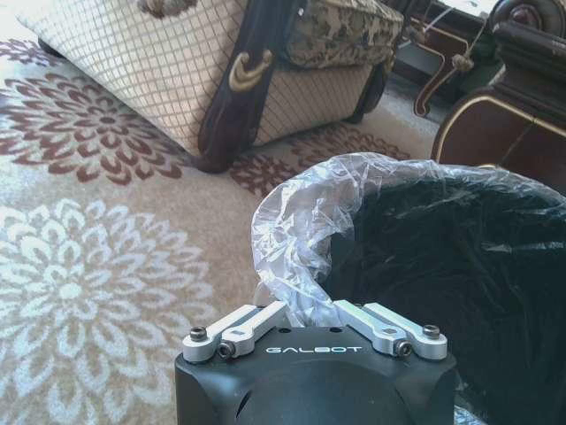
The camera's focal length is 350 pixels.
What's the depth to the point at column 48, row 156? 75.2 cm
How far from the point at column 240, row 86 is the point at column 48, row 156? 44.4 cm
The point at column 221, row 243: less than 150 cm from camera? yes
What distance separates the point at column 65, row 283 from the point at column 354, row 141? 107.5 cm
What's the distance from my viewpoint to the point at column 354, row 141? 133.3 cm
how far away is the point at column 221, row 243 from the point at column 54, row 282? 29.1 cm
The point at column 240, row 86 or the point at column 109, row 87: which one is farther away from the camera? the point at column 109, row 87
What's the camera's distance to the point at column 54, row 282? 53.6 cm
